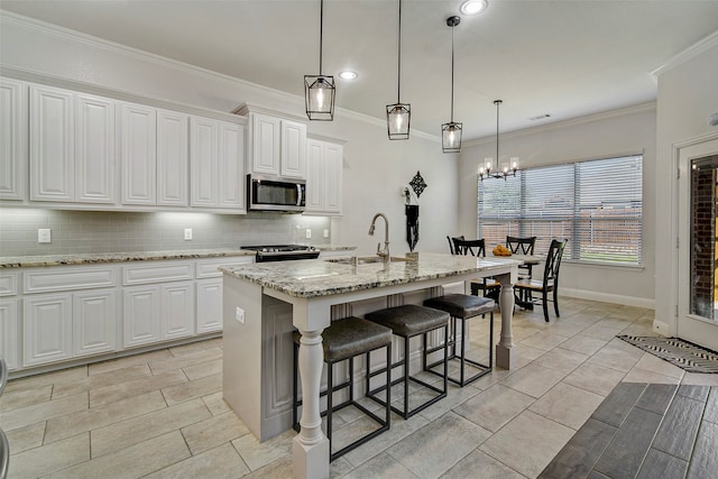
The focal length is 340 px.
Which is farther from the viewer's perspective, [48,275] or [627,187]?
[627,187]

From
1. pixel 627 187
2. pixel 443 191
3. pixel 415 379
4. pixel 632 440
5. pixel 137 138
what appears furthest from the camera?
pixel 443 191

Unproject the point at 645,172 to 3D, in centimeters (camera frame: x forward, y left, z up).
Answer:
(495, -419, 98)

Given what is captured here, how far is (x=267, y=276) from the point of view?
1925 mm

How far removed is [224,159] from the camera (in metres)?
3.81

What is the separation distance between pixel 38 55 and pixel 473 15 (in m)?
3.83

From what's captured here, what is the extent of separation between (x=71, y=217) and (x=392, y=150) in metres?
4.51

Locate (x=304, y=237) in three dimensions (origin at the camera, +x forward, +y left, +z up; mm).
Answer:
(4844, 777, 32)

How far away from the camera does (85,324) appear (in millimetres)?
2896

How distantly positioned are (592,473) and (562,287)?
4.79 metres

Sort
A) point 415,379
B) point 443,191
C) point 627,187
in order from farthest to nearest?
point 443,191
point 627,187
point 415,379

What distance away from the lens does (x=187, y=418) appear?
7.11 feet

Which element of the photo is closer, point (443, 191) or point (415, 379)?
point (415, 379)

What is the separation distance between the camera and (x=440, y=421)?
2.15 meters

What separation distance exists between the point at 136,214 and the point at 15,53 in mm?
1615

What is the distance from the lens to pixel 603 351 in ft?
10.9

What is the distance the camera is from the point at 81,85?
2.95 metres

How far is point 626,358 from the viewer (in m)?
3.14

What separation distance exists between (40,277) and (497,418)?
356cm

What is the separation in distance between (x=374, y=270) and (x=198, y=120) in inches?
107

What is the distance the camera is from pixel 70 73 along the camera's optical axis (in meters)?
3.15

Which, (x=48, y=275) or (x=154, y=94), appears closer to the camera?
(x=48, y=275)

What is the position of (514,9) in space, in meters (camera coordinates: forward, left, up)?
(2.79, -1.28, 1.89)
